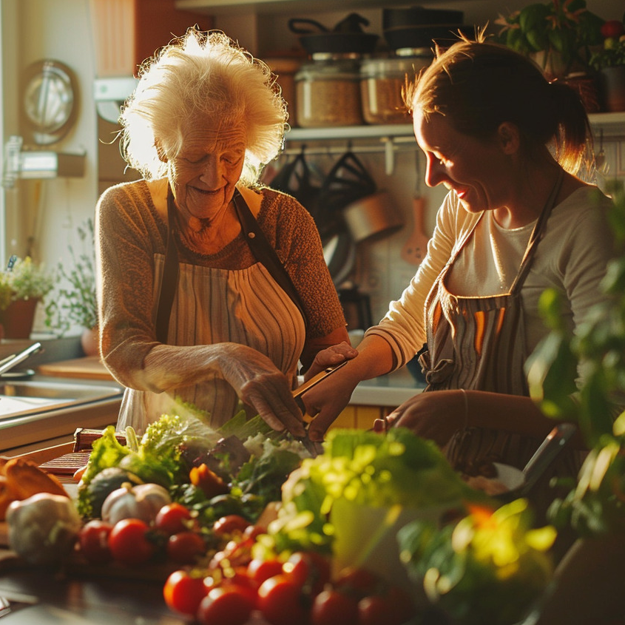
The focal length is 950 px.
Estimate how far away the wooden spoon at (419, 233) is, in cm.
336.5
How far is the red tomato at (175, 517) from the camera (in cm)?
114.2
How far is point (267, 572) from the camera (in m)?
0.962
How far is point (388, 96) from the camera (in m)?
3.104
